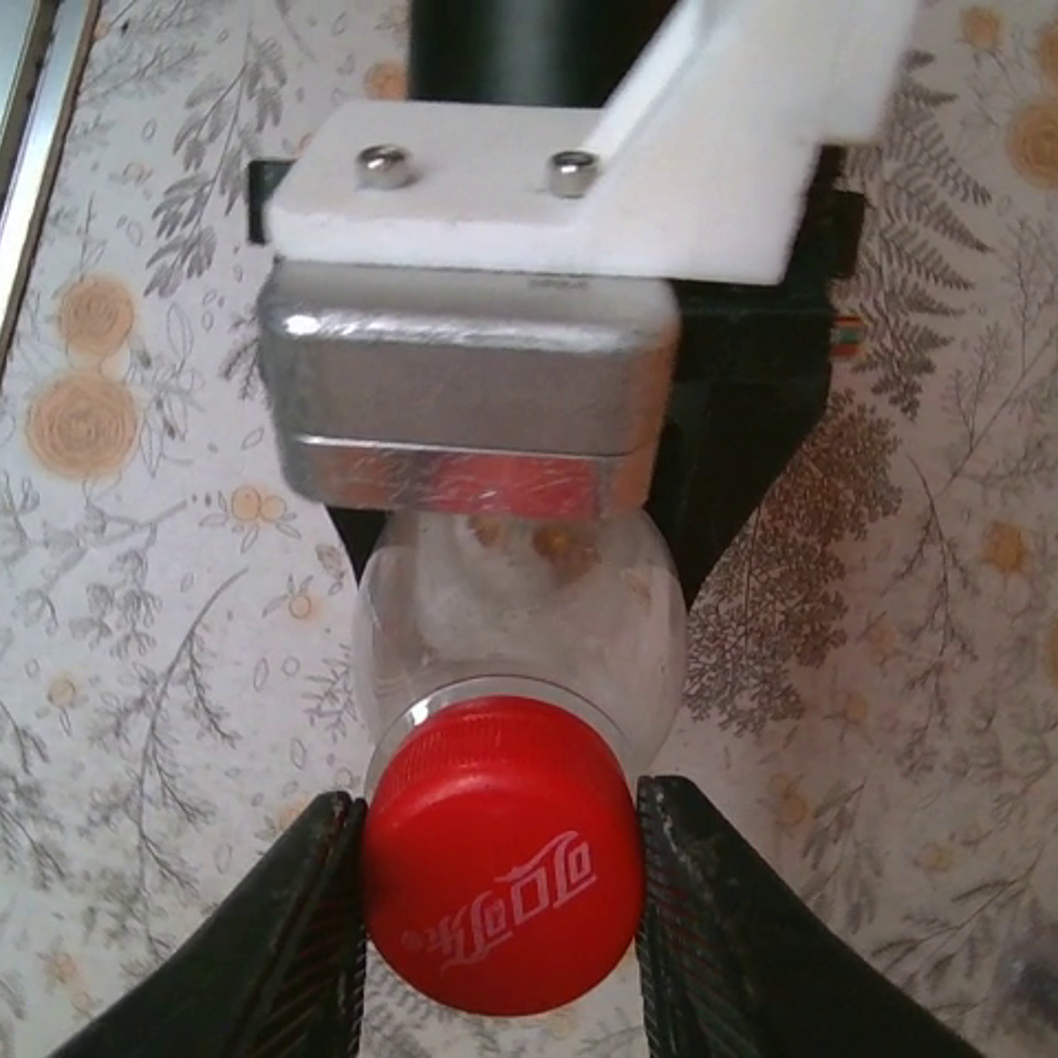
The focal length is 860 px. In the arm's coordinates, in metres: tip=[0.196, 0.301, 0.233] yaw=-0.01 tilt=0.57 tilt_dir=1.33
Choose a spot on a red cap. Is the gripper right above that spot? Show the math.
Red cap: at (497, 884)
Going straight down, the gripper lands at: (497, 824)
Gap right in the image: about -0.001 m
Gap up in the image: about -0.004 m
Image right, in the arm's axes = (cos(yaw), sin(yaw)) = (cos(-0.01), sin(-0.01)) = (1.000, -0.010)
Image up, in the arm's axes = (-sin(yaw), cos(yaw)) = (0.010, 1.000)
Move = gap right * image right + gap up * image up = -0.001 * (1.000, -0.010) + (-0.004) * (0.010, 1.000) = (-0.001, -0.004) m
Goal = tip + move = (0.196, 0.301) + (-0.001, -0.004) = (0.195, 0.297) m
Distance to move = sqrt((-0.001)^2 + (-0.004)^2) = 0.004 m
Lined up (within 0.02 m)? 0.004 < 0.02, so yes
